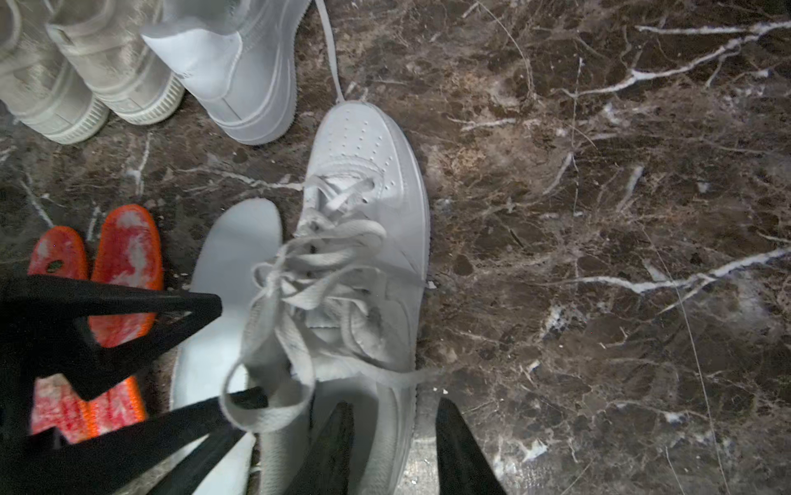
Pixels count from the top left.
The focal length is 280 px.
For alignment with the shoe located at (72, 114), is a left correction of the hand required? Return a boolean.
True
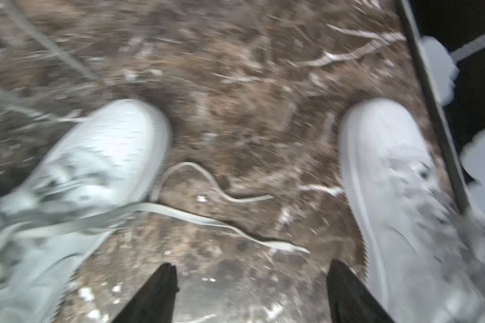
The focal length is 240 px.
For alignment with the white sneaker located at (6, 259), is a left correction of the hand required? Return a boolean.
True
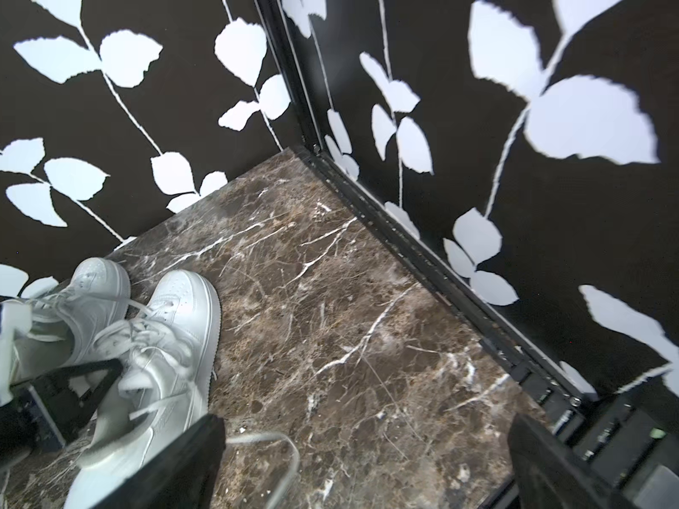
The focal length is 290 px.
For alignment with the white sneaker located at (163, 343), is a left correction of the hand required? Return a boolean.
True
